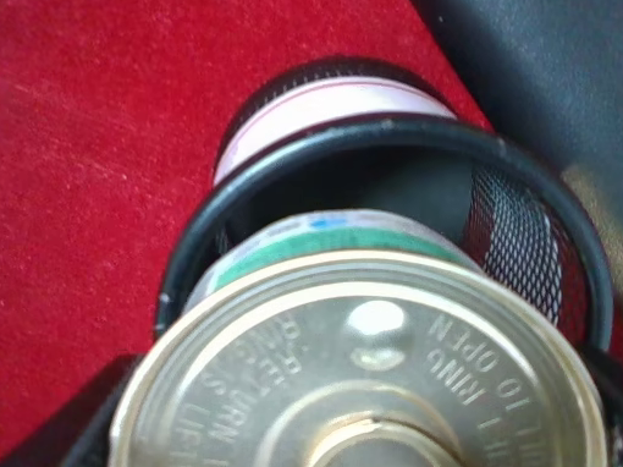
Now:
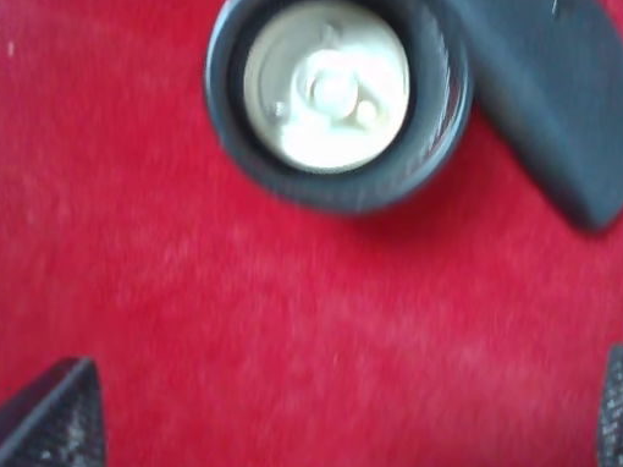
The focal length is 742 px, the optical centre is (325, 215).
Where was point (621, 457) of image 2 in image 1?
on the gripper
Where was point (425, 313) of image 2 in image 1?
hidden
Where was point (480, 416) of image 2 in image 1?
out of view
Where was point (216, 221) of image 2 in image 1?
hidden
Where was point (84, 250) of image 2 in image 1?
[16, 382]
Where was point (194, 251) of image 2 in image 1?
hidden
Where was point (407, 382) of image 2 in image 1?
out of view
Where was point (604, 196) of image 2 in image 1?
out of view
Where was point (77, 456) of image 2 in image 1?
on the gripper
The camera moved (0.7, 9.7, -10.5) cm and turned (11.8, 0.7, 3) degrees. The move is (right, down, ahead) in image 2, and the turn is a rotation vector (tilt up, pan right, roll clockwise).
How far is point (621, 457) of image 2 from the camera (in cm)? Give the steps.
In image 1: it moves with the camera, so can't triangulate
Depth ≈ 10.2 cm
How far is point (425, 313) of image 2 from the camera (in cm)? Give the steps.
In image 1: hidden, so can't triangulate
Depth ≈ 36.3 cm
